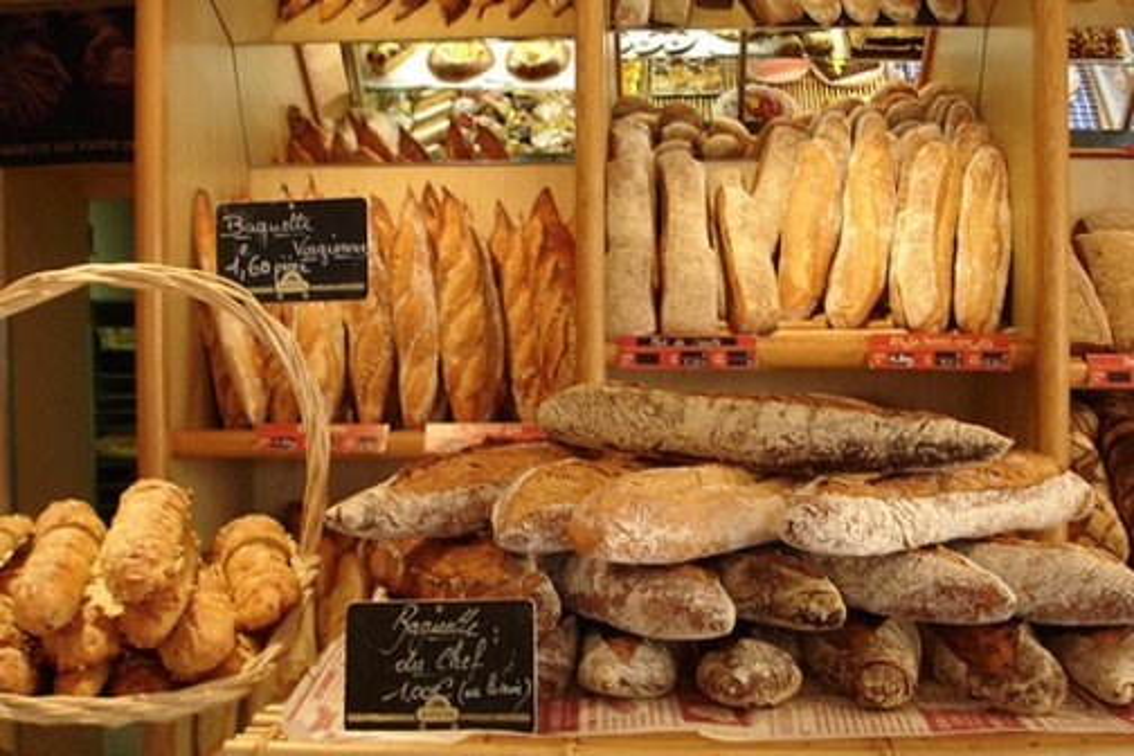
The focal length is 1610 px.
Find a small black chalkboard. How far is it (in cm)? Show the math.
Position in the image: (442, 664)
Endpoints: (347, 664), (534, 664)
Apparent size = 534 - 347 = 187 px
Real size ≈ 17.4 cm
Depth = focal length · real size / apparent size = 1610 · 17.4 / 187 = 149.8 cm
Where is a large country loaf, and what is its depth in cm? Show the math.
Position in the image: (763, 428)
Endpoints: (538, 415), (1006, 446)
Apparent size = √((1006 - 538)² + (446 - 415)²) = 469 px
Real size ≈ 47.0 cm
Depth = focal length · real size / apparent size = 1610 · 47.0 / 469 = 161.3 cm
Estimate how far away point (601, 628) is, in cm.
159.3
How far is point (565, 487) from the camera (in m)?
1.606
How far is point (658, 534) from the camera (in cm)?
152.3
